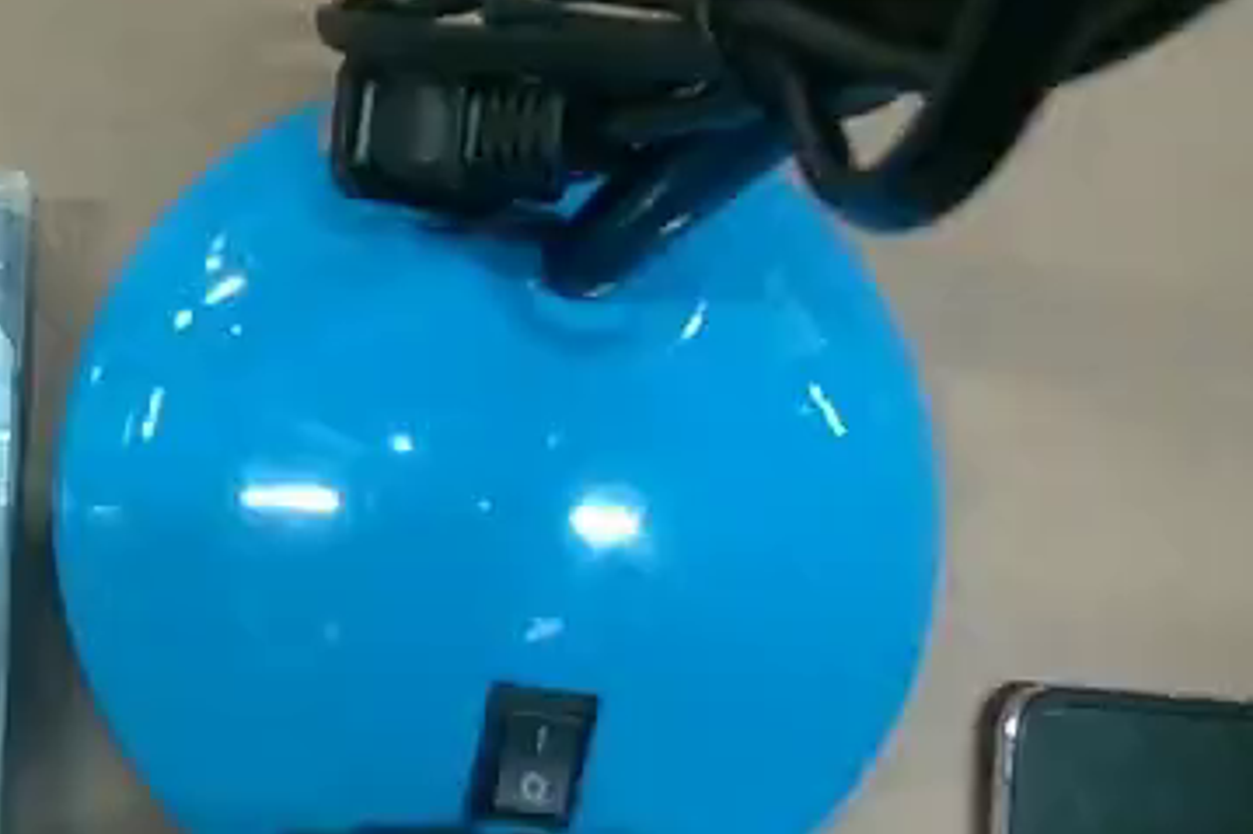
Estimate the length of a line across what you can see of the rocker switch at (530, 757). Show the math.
Actual span ≈ 1.4 cm
Edges: (480, 749), (583, 767)
Apparent span = sqrt((583 - 480)^2 + (767 - 749)^2) = 105 px
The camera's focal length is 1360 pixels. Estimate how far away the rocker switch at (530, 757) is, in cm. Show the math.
Distance = focal length * actual span / apparent span = 1360 * 1.4 / 105 = 18.1 cm
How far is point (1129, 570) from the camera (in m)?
0.24
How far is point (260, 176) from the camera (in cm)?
20.0
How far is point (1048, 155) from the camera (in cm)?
24.1
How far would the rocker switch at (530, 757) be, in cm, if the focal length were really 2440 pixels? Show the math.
Distance = focal length * actual span / apparent span = 2440 * 1.4 / 105 = 32.5 cm
